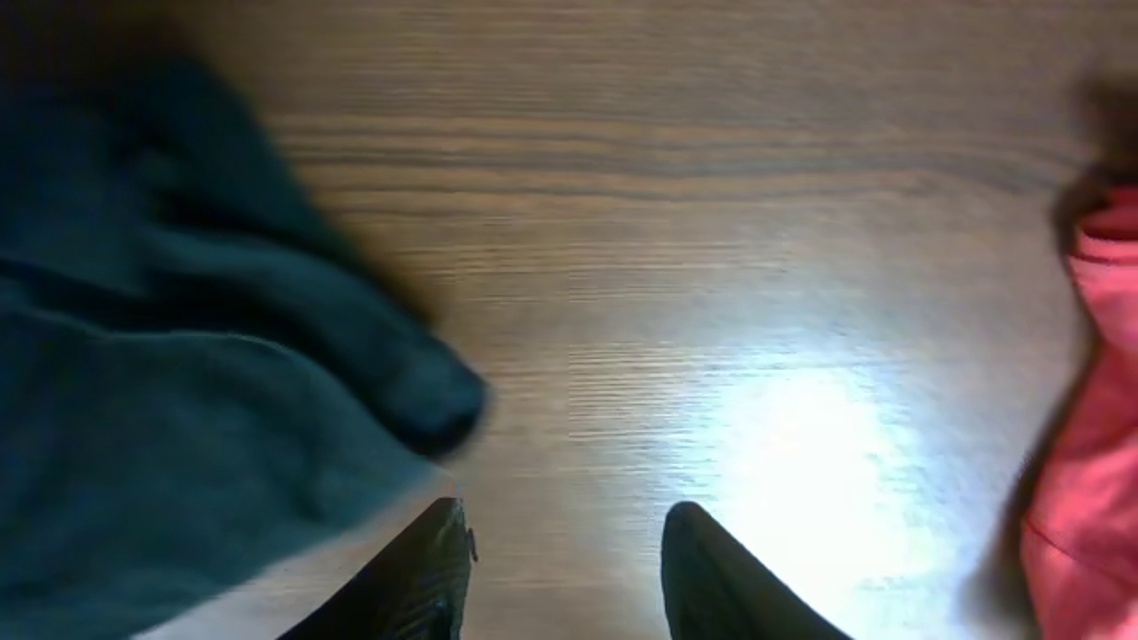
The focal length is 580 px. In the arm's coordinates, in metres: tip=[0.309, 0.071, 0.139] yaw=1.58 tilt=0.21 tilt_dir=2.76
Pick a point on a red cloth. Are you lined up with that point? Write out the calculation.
Red cloth: at (1080, 523)
Spot straight below the gripper: (537, 318)
Offset right in the image ~ 0.248 m
Offset up in the image ~ -0.096 m
Image right, in the arm's axes = (cos(yaw), sin(yaw)) = (cos(1.58), sin(1.58)) = (-0.009, 1.000)
Image up, in the arm's axes = (-sin(yaw), cos(yaw)) = (-1.000, -0.009)
Move = offset right * image right + offset up * image up = 0.248 * (-0.009, 1.000) + (-0.096) * (-1.000, -0.009) = (0.094, 0.249) m
New position = tip + move = (0.309, 0.071) + (0.094, 0.249) = (0.403, 0.320) m
Distance to move = sqrt(0.094**2 + 0.249**2) = 0.266 m
Lined up (within 0.02 m)? 0.266 >= 0.02, so no
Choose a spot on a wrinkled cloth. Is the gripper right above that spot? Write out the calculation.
Wrinkled cloth: at (235, 397)
Spot straight below the gripper: (537, 318)
Offset right in the image ~ -0.124 m
Offset up in the image ~ -0.032 m
Image right, in the arm's axes = (cos(yaw), sin(yaw)) = (cos(1.58), sin(1.58)) = (-0.009, 1.000)
Image up, in the arm's axes = (-sin(yaw), cos(yaw)) = (-1.000, -0.009)
Move = offset right * image right + offset up * image up = -0.124 * (-0.009, 1.000) + (-0.032) * (-1.000, -0.009) = (0.033, -0.124) m
New position = tip + move = (0.309, 0.071) + (0.033, -0.124) = (0.342, -0.053) m
Distance to move = sqrt(0.033**2 + (-0.124)**2) = 0.128 m
Lined up (within 0.02 m)? 0.128 >= 0.02, so no
